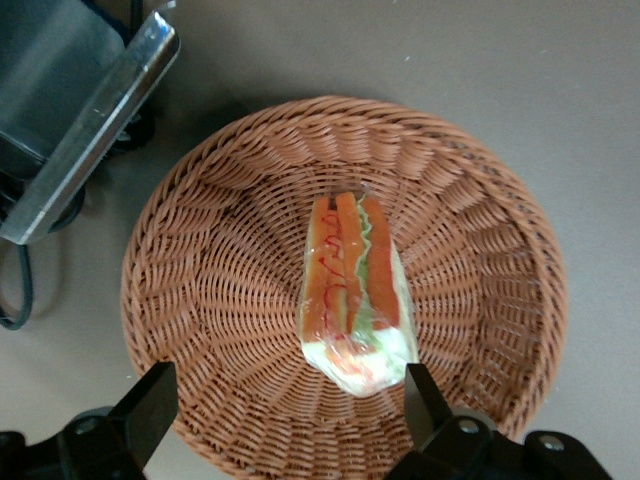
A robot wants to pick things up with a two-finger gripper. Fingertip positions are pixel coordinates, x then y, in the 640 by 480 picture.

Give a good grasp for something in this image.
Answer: [[276, 317], [424, 292]]

